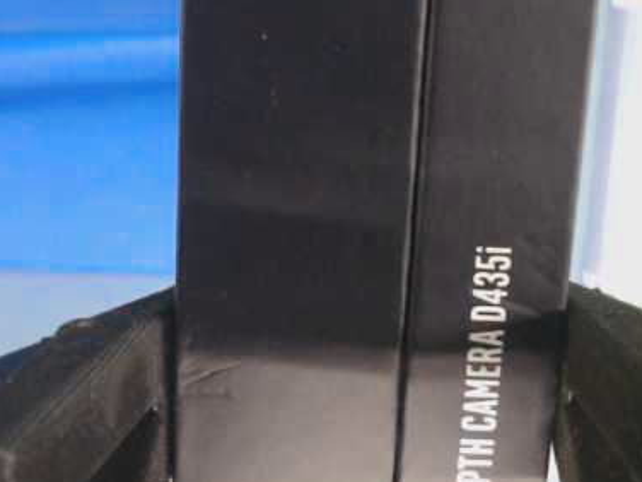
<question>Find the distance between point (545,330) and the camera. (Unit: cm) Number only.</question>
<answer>14.2</answer>
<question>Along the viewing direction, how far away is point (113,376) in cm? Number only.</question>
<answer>12.7</answer>
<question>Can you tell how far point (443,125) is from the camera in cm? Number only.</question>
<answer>13.2</answer>
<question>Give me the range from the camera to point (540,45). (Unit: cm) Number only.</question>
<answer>12.8</answer>
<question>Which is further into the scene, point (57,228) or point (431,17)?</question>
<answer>point (57,228)</answer>
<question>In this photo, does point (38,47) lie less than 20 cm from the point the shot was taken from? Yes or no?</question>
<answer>No</answer>
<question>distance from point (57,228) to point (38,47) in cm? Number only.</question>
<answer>6.5</answer>
